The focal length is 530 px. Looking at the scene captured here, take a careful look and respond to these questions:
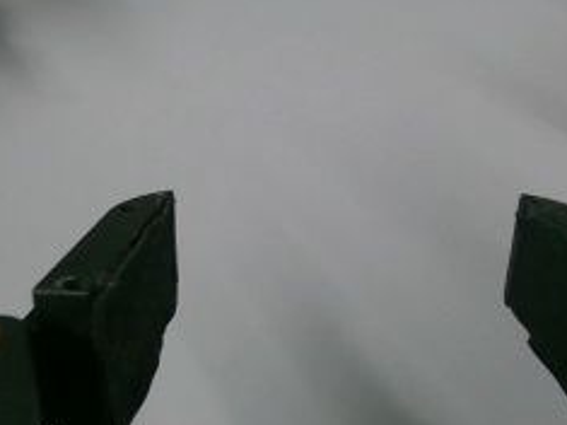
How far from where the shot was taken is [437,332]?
0.156m

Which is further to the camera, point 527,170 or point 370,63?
point 370,63

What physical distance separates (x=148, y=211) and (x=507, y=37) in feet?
0.647

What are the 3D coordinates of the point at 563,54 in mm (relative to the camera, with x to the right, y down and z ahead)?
(117, -66, 212)

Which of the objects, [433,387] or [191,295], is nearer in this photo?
[433,387]

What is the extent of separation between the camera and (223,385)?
0.526 feet

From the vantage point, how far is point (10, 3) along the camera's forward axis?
0.340 m

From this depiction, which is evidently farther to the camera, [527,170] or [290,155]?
[290,155]

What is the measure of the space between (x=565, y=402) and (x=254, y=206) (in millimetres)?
116

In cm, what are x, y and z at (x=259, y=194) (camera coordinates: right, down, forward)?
(-0.9, -0.7, 20.1)

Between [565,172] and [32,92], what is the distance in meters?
0.253

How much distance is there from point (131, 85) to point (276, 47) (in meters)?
0.075

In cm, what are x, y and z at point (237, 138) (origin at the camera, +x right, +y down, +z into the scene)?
(-1.9, -3.1, 22.2)

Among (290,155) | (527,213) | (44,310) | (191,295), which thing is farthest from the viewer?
(290,155)

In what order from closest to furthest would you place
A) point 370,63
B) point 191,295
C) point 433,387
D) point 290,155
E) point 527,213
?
point 527,213 < point 433,387 < point 191,295 < point 290,155 < point 370,63

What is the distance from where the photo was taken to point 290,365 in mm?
159

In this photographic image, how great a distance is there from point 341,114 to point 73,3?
209 millimetres

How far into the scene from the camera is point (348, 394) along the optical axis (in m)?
0.151

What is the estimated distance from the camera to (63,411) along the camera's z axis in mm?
70

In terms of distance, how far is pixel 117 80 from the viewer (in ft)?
0.869

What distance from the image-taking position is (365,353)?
0.515ft

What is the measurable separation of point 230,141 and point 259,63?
0.051m

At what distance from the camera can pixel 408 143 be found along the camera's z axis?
0.200 m
